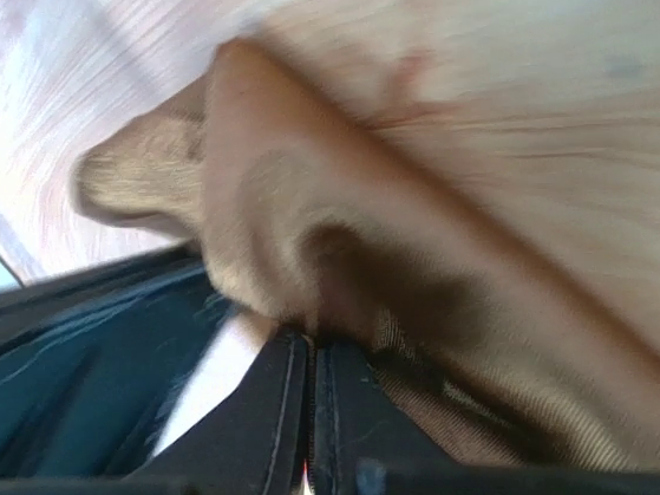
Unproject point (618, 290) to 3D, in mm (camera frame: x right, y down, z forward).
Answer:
(41, 6, 110)

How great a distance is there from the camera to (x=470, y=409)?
13.1 centimetres

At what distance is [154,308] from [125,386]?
0.062ft

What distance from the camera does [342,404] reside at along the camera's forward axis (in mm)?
103

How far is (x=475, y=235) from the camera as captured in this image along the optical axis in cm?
11.7

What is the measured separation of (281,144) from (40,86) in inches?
5.84

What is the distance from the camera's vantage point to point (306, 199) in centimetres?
12.7

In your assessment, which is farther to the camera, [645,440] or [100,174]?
[100,174]

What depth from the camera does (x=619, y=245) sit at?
10.4cm

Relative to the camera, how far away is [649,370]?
0.361ft

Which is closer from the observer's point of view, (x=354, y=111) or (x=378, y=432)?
(x=378, y=432)

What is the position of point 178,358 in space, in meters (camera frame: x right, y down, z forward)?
(-0.033, 0.025, 0.167)

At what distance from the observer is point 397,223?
121mm

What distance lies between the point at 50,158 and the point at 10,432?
15.8 cm

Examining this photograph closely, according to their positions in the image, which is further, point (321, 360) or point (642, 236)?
point (321, 360)

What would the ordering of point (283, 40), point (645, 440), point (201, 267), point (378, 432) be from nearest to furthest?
point (378, 432), point (645, 440), point (283, 40), point (201, 267)

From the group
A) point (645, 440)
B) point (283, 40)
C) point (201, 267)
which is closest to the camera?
point (645, 440)

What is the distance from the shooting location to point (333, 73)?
128mm

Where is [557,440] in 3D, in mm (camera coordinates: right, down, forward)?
(36, 31, 122)

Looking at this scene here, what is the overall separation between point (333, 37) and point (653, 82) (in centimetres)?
5.3

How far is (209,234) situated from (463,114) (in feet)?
0.18

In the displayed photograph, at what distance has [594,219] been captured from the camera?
10.5cm
